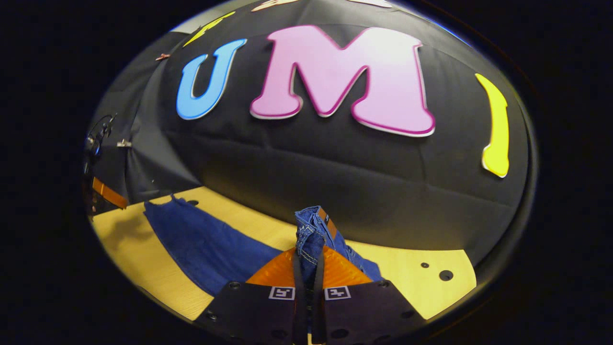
How far from the camera would you say the spot at pixel 248,238 is?
[A] 6 in
[B] 12 in
[C] 3 in
[D] 1 in
B
How far from the camera would you say the spot at pixel 281,243 is?
[A] 29 in
[B] 14 in
B
How far from the camera would you say the spot at pixel 285,88 is?
[A] 5 in
[B] 10 in
B
